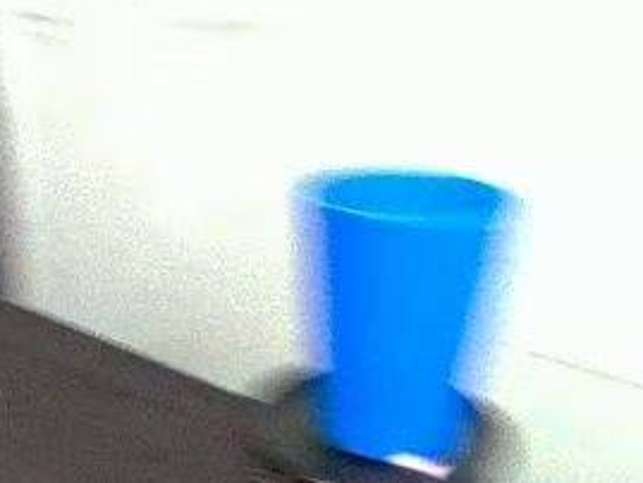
Query: blue cup visible? Answer yes or no.
Result: yes
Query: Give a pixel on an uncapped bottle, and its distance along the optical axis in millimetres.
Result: not in this picture
Query: What depth would a depth sensor at the camera report for point column 405, row 304? [millimetres] A rough figure will do. Digits only.
Result: 276
Query: Is the camera more than 370 millimetres away from point column 546, row 288? Answer yes or no.
Result: yes
